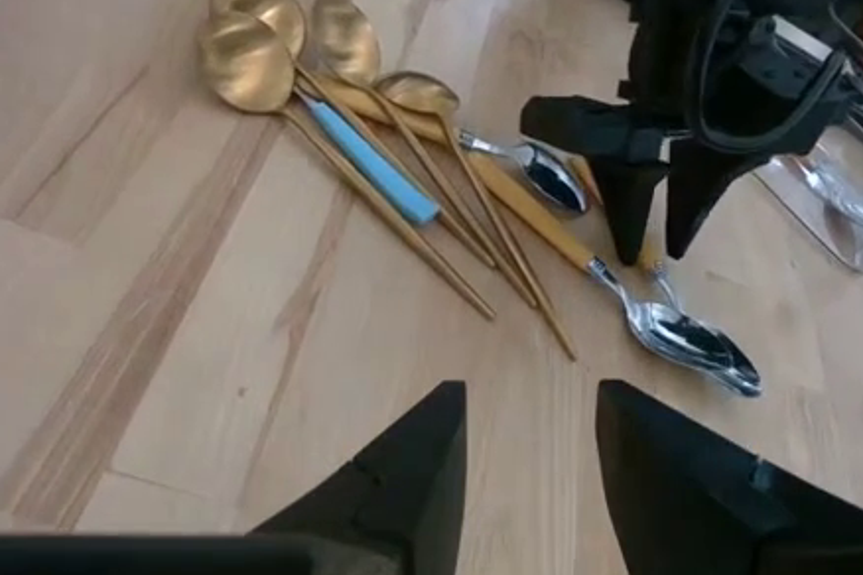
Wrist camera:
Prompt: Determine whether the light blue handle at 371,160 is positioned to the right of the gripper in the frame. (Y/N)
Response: N

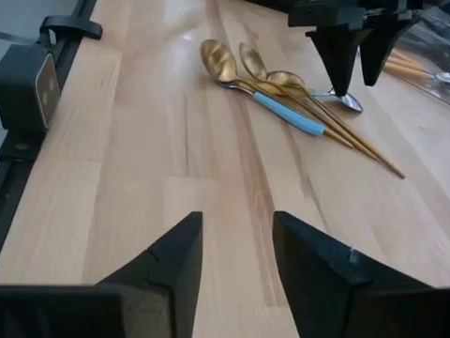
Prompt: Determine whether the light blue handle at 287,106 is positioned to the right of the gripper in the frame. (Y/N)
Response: Y

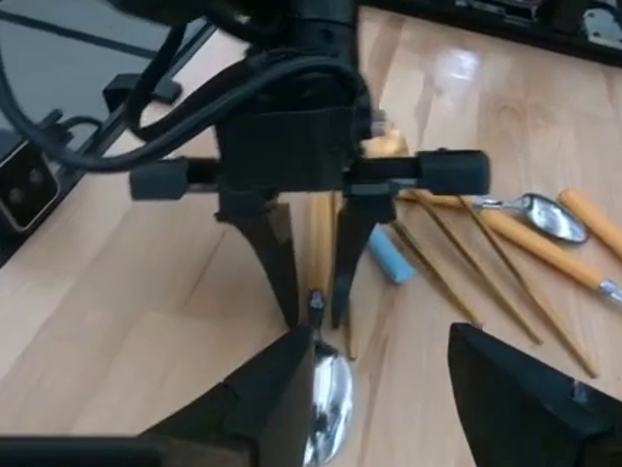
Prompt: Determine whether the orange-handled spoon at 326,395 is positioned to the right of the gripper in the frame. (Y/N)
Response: N

